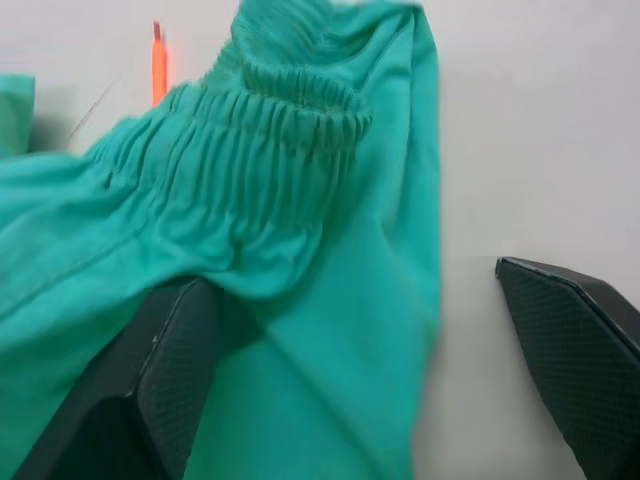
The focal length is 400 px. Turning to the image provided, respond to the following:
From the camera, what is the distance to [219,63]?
103 millimetres

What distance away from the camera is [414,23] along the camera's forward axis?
0.405 ft

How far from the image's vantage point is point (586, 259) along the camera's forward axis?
0.095 metres

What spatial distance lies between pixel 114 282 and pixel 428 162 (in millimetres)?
82

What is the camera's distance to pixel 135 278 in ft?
0.269

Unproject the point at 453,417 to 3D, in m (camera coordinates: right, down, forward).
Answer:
(0.030, 0.040, 0.089)

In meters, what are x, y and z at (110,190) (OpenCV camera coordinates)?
(-0.049, -0.011, 0.091)

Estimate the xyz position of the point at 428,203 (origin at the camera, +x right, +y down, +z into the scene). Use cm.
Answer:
(2.8, -0.9, 10.2)

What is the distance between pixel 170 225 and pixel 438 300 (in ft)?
0.217

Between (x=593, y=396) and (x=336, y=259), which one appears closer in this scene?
(x=593, y=396)

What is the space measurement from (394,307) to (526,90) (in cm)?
8.3

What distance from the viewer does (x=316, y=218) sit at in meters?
0.090

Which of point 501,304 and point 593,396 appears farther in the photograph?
point 501,304

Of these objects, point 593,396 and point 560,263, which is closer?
point 593,396

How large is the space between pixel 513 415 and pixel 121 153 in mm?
109

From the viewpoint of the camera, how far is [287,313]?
3.55 inches

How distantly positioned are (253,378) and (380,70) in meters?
0.090

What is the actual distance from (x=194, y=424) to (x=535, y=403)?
0.073m

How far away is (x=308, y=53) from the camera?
11.7 centimetres

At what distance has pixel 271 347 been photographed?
3.57 inches

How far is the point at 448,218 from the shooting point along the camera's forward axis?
105mm
